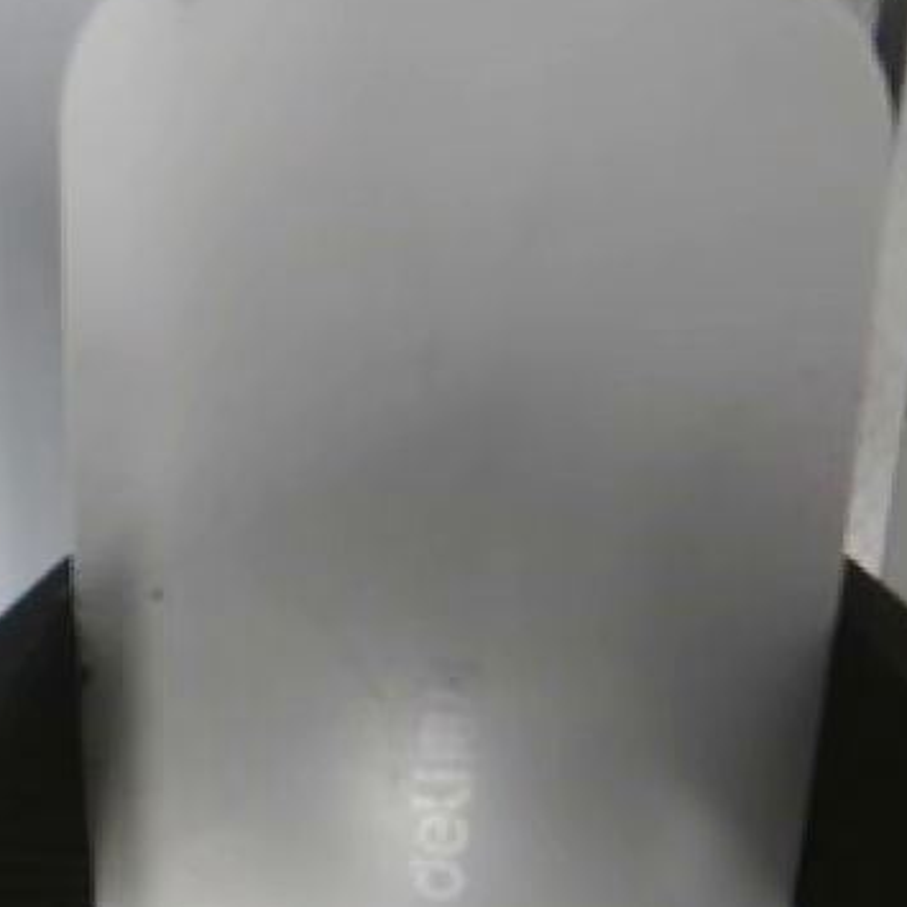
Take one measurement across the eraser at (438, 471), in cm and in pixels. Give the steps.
Real span ≈ 5.9 cm
Endpoints: (77, 471), (846, 471)
Span in pixels = 846 − 77 = 769 px
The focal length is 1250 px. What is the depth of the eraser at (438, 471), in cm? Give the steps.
Depth = focal length × real span / span in pixels = 1250 × 5.9 / 769 = 9.6 cm
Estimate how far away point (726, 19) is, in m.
0.090
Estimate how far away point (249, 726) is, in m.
0.100
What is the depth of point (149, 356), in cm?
9.5
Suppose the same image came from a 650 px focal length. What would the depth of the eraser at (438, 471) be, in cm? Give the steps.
Depth = focal length × real span / span in pixels = 650 × 5.9 / 769 = 5.0 cm
